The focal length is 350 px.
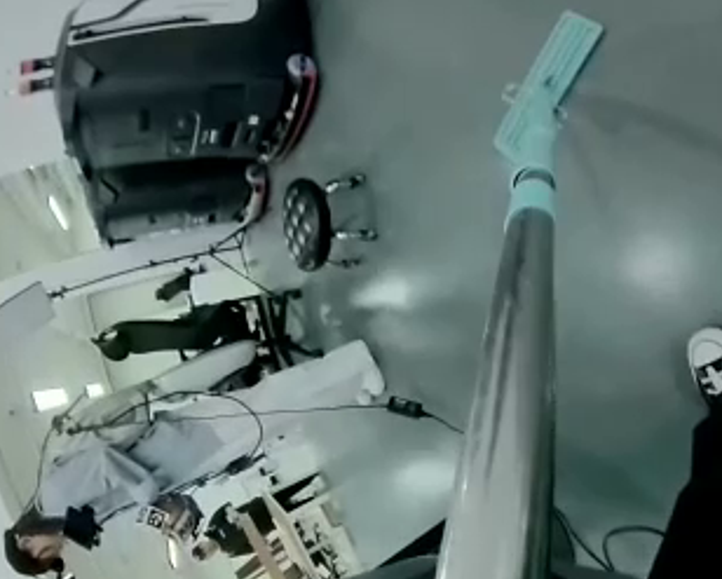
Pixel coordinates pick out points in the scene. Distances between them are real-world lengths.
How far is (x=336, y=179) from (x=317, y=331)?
94.6 cm

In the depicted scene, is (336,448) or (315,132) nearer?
(315,132)

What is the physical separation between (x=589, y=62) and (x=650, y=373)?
2.320 feet

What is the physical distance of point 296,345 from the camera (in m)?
2.227

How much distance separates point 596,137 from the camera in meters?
0.635

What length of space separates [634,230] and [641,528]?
78.3 cm

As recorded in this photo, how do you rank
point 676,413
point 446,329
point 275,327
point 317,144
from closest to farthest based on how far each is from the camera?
point 676,413 → point 446,329 → point 317,144 → point 275,327

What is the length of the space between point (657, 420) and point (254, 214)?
244.7 cm

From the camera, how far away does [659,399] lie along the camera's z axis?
54.9cm

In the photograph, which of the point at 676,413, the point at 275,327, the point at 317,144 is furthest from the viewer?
the point at 275,327

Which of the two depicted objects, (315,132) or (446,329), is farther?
(315,132)

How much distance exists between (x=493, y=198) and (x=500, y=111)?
0.223 meters

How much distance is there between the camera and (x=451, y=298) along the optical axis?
3.598 feet

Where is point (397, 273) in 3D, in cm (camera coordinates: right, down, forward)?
(12.9, -6.1, 132.2)

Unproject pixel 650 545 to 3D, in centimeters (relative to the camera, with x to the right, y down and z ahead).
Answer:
(72.4, 66.5, 55.0)

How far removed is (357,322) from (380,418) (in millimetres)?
487

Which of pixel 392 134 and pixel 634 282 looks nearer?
pixel 634 282

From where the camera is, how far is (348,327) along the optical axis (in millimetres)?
1756

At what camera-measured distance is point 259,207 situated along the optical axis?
2.405m

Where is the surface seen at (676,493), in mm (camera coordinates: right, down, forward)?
(706, 457, 500)

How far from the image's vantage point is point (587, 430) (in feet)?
2.358

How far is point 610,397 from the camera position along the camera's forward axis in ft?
2.157

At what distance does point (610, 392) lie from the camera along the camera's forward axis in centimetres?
65.6
